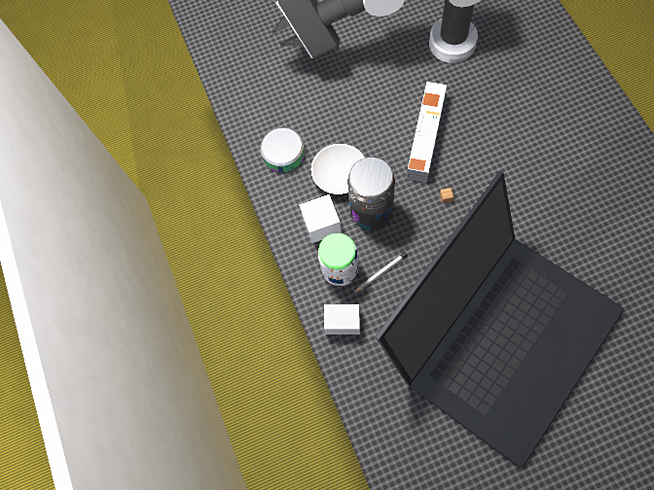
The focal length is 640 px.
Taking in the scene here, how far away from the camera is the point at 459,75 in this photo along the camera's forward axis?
131.3cm

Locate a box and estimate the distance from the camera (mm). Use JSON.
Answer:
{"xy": [426, 132], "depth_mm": 1223}

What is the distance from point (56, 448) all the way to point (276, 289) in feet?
4.11

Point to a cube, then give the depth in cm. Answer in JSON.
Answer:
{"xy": [320, 218], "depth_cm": 116.2}

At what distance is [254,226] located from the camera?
2130 mm

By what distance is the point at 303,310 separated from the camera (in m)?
1.17

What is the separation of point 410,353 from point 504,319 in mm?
200

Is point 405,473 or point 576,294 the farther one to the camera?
point 576,294

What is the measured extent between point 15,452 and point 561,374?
163.3 centimetres

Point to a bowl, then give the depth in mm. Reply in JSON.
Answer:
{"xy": [335, 167], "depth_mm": 1256}

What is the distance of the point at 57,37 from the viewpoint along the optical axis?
8.082 feet

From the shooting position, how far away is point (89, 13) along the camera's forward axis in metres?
2.49

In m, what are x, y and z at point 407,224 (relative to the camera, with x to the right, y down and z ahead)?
(0.151, -0.039, 1.208)

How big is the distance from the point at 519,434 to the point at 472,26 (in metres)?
0.80

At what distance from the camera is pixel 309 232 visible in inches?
45.57

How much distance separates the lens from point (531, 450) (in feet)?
3.42

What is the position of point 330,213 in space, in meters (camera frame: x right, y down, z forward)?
(0.006, -0.057, 1.164)

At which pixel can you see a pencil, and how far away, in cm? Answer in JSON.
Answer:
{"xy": [381, 271], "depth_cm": 117.0}

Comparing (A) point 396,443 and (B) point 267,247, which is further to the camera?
(B) point 267,247

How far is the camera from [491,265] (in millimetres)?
1140

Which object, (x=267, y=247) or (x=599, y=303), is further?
(x=267, y=247)
